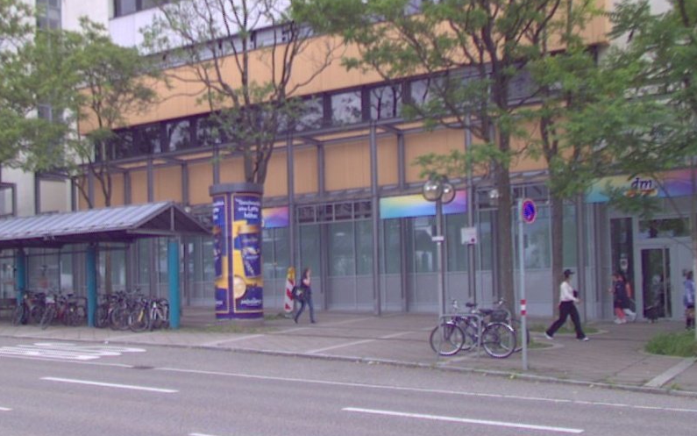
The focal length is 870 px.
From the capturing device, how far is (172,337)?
78.4 ft

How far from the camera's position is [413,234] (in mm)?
32144

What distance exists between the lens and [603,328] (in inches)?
1014

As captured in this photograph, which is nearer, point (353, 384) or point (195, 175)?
point (353, 384)

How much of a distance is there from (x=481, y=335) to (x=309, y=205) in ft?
48.9

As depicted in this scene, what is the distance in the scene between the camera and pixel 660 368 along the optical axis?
53.8ft

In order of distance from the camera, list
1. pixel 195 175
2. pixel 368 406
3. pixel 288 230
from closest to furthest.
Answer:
pixel 368 406, pixel 288 230, pixel 195 175

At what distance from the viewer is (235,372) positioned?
1681cm

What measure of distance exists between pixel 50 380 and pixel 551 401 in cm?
814

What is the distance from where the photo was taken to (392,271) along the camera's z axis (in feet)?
107

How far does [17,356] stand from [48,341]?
3.61 meters

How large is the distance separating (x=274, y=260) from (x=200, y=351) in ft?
46.6

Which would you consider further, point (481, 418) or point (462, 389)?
point (462, 389)

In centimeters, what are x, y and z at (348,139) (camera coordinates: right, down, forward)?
(-9, -284, 3322)

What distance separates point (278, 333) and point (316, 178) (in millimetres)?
10805

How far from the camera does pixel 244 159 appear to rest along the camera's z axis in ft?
96.1

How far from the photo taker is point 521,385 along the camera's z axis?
580 inches

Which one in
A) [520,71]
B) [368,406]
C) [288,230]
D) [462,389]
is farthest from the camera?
[288,230]

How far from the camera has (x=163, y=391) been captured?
515 inches

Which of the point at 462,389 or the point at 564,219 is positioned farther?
the point at 564,219

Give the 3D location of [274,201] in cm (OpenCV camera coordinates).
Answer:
(-299, -65, 3500)

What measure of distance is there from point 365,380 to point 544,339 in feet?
26.4

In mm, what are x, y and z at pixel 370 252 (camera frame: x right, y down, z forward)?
(767, 1252, 33059)
